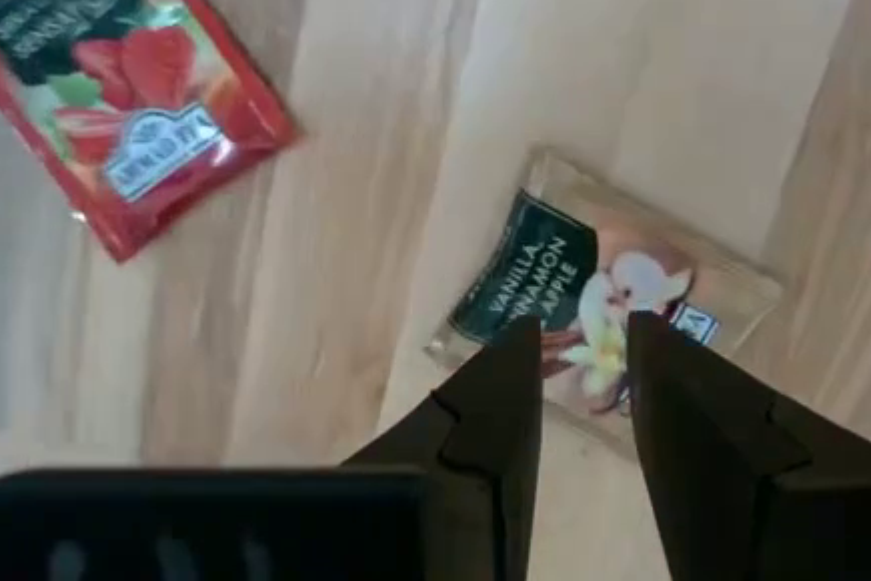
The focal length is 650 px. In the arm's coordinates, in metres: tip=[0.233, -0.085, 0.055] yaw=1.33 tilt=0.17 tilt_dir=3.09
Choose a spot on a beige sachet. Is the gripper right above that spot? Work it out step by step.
Beige sachet: at (555, 267)
Going straight down, the gripper lands at: (575, 259)
Gap right in the picture ≈ -0.006 m
Gap up in the picture ≈ -0.002 m
Picture right, in the arm's axes = (cos(yaw), sin(yaw)) = (cos(1.33), sin(1.33)) = (0.238, 0.971)
Picture up, in the arm's axes = (-sin(yaw), cos(yaw)) = (-0.971, 0.238)
Move = gap right * picture right + gap up * picture up = -0.006 * (0.238, 0.971) + (-0.002) * (-0.971, 0.238) = (0.001, -0.006) m
New position = tip + move = (0.233, -0.085) + (0.001, -0.006) = (0.234, -0.091) m
Length of the move = sqrt(0.001^2 + (-0.006)^2) = 0.006 m
Lined up (within 0.02 m)? 0.006 < 0.02, so yes
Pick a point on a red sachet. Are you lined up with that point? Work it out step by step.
Red sachet: at (105, 67)
Going straight down, the gripper lands at: (575, 259)
Gap right in the picture ≈ -0.123 m
Gap up in the picture ≈ 0.051 m
Picture right, in the arm's axes = (cos(yaw), sin(yaw)) = (cos(1.33), sin(1.33)) = (0.238, 0.971)
Picture up, in the arm's axes = (-sin(yaw), cos(yaw)) = (-0.971, 0.238)
Move = gap right * picture right + gap up * picture up = -0.123 * (0.238, 0.971) + 0.051 * (-0.971, 0.238) = (-0.079, -0.107) m
New position = tip + move = (0.233, -0.085) + (-0.079, -0.107) = (0.154, -0.192) m
Length of the move = sqrt((-0.079)^2 + (-0.107)^2) = 0.133 m
Lined up (within 0.02 m)? 0.133 >= 0.02, so no
